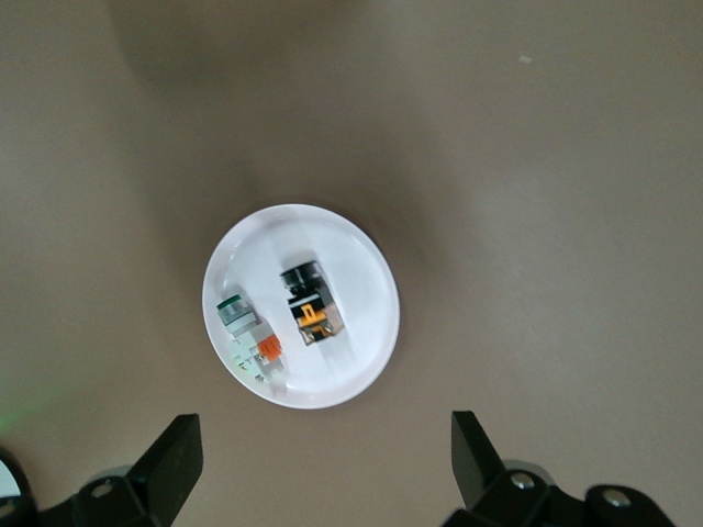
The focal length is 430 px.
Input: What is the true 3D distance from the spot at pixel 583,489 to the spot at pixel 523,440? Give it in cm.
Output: About 6.2cm, straight-line.
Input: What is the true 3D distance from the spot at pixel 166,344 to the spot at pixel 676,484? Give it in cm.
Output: About 46.8cm, straight-line.
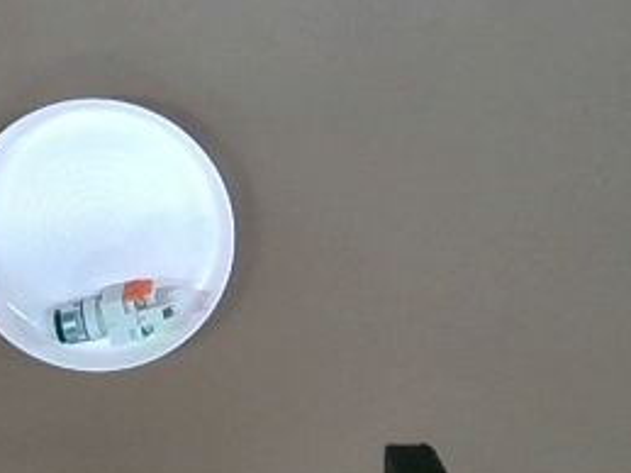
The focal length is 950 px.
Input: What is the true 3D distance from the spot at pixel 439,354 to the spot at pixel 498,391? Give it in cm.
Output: About 4.9cm, straight-line.
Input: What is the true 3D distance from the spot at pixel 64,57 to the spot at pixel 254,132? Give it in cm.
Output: About 13.5cm, straight-line.
